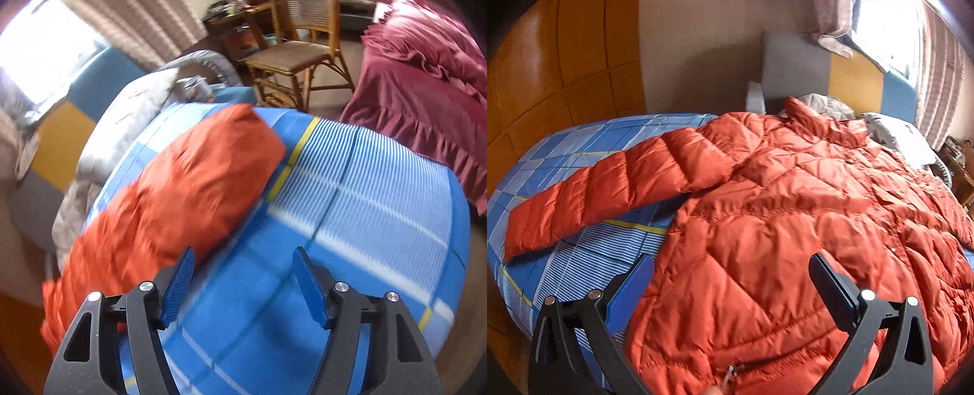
<question>Estimate the real-world distance between the bed at (578,258) and the point at (879,180). Use cm.</question>
<answer>The direct distance between the bed at (578,258) and the point at (879,180) works out to 44.4 centimeters.</answer>
<question>Tell me which of the bed at (578,258) and the point at (828,325) sits nearer to the lens.</question>
<answer>Between the bed at (578,258) and the point at (828,325), the lens is nearest to the point at (828,325).</answer>
<question>what's the real distance the point at (781,356) to the point at (770,331)
Use cm.</question>
<answer>A straight line from the point at (781,356) to the point at (770,331) would be 2.1 centimeters long.</answer>
